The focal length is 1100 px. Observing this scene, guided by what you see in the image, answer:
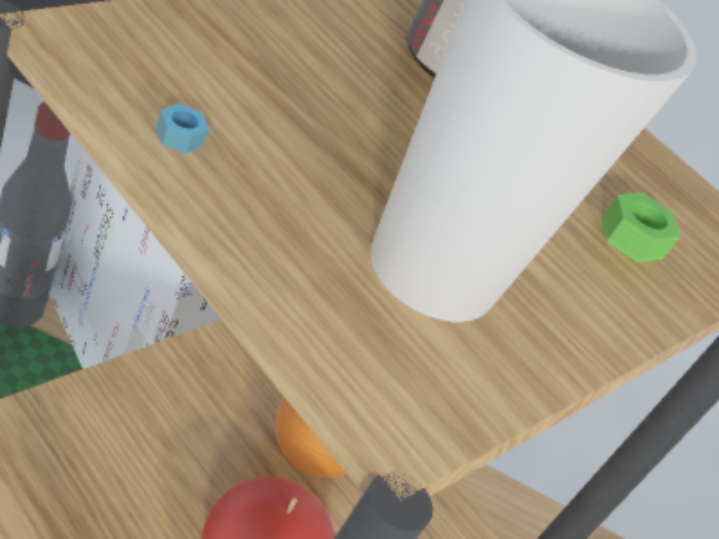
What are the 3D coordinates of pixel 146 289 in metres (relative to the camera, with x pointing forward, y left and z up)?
(0.864, 0.169, -0.016)

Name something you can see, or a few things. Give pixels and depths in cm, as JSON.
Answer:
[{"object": "nut", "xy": [182, 128], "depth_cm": 39.2}, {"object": "bottle", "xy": [29, 228], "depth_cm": 91.9}, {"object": "cup", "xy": [523, 121], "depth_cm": 32.1}]

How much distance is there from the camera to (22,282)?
96.2cm

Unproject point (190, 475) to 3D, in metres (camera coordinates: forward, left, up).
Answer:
(0.623, 0.097, -0.117)

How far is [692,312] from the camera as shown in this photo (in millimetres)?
443

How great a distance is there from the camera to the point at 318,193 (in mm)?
409

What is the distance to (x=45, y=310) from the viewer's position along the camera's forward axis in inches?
40.64

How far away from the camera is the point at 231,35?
1.520 feet

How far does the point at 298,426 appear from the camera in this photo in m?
0.624

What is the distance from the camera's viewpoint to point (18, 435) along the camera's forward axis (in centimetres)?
59.8

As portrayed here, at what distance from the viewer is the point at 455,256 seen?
0.362 meters
